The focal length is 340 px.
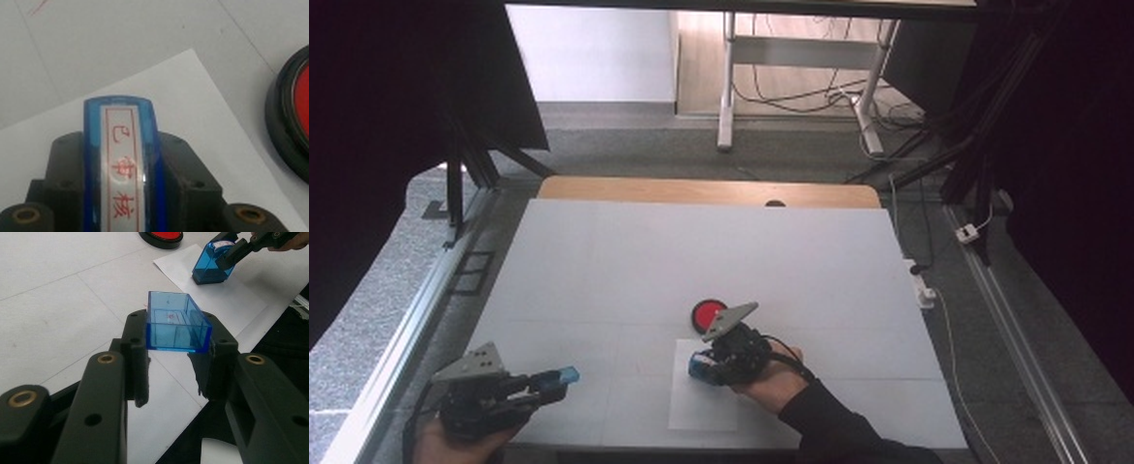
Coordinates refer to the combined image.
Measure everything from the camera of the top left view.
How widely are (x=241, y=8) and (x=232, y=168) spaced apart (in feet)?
0.269

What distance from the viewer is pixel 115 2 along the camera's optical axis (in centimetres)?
17.7

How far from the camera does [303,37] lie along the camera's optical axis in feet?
0.581

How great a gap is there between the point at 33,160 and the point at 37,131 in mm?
13

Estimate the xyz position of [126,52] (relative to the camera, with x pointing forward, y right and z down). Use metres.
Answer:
(0.165, -0.014, -0.030)

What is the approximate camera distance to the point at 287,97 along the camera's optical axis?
0.147 m

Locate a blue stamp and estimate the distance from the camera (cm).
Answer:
(123, 182), 7.3 cm

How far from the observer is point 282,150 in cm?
14.6

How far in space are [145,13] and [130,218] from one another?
127mm

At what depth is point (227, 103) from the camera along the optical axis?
15.8 cm

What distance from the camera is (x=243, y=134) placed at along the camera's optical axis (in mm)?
152

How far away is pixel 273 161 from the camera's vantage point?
5.84 inches

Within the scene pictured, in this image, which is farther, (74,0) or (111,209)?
(74,0)

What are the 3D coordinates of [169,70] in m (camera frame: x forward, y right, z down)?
(0.162, 0.006, -0.021)

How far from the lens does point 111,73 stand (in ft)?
0.522

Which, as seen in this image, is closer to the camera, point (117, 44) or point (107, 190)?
point (107, 190)

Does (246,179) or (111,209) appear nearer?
(111,209)
